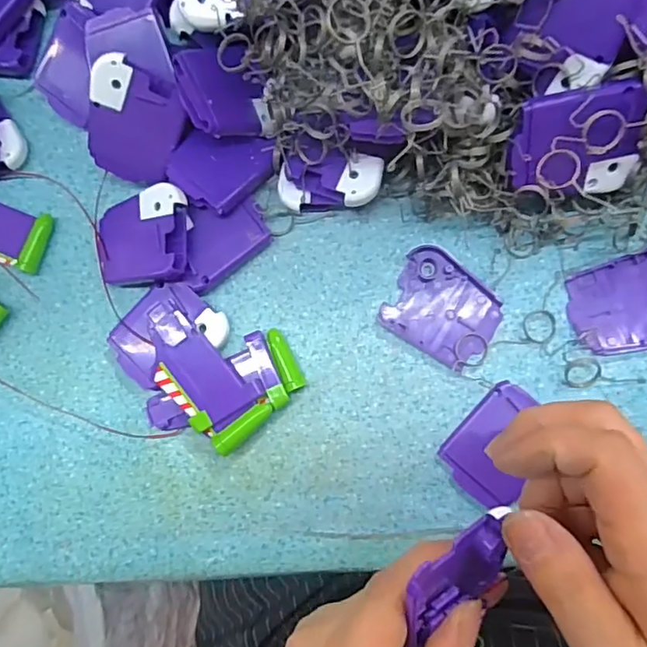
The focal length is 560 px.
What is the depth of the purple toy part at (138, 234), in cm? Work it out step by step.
Edges: (154, 184), (154, 284)
True span ≈ 5.8 cm
Apparent span = 284 - 184 = 100 px
Distance from the camera = focal length * true span / apparent span = 560 * 5.8 / 100 = 32.5 cm
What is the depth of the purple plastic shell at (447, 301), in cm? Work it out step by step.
Edges: (398, 278), (492, 337)
True span ≈ 6.3 cm
Apparent span = sqrt((492 - 398)^2 + (337 - 278)^2) = 111 px
Distance from the camera = focal length * true span / apparent span = 560 * 6.3 / 111 = 31.8 cm
